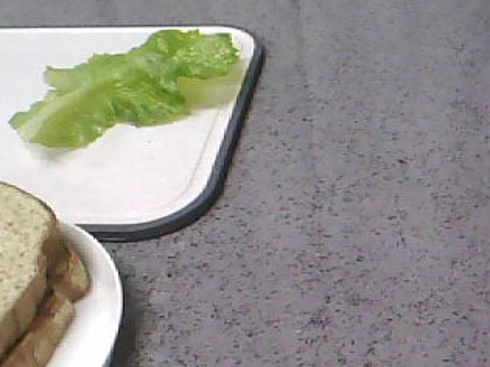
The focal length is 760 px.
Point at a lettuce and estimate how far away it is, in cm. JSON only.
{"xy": [97, 94], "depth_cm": 49.4}
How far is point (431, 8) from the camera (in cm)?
61.1
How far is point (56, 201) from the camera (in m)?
0.434
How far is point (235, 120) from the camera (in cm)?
48.9
